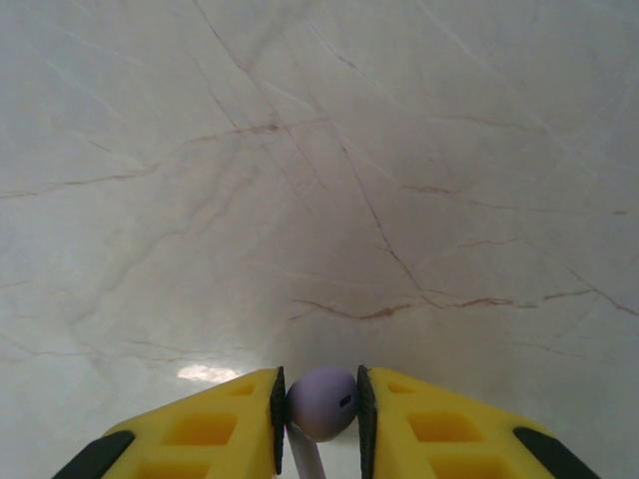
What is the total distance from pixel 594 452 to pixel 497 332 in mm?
34

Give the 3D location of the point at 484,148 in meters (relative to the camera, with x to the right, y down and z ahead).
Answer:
(0.038, -0.021, 0.088)

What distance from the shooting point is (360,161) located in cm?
9.4

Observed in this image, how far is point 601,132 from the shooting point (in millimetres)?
82

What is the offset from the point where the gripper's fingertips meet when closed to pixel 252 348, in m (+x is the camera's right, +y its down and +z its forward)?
(-0.018, -0.006, 0.013)

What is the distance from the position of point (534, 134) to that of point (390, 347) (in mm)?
59

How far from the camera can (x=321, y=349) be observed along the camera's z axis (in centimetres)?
10.1

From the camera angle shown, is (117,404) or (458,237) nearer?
(458,237)

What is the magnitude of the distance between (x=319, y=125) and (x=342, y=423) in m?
0.069

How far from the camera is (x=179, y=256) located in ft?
0.355

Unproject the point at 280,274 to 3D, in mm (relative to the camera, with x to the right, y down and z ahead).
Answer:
(-9, 9, 102)

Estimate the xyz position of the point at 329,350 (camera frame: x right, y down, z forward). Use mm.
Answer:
(4, 28, 101)

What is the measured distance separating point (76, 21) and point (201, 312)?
0.291 feet

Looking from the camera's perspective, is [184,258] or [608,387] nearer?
[608,387]

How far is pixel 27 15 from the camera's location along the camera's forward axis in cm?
11.2

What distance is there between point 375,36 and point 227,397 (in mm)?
85

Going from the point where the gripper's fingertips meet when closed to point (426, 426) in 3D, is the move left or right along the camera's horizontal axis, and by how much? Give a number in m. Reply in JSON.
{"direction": "right", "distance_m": 0.018}

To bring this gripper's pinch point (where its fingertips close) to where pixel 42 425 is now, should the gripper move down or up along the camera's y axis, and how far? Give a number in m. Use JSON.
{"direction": "down", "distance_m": 0.025}

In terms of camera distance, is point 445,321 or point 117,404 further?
point 117,404

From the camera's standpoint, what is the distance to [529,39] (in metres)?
0.083

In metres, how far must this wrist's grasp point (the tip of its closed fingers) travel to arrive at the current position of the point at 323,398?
0.009

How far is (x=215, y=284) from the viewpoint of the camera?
10.7cm

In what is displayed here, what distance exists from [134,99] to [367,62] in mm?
64

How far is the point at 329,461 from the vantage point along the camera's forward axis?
104 millimetres

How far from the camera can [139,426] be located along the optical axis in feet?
0.210
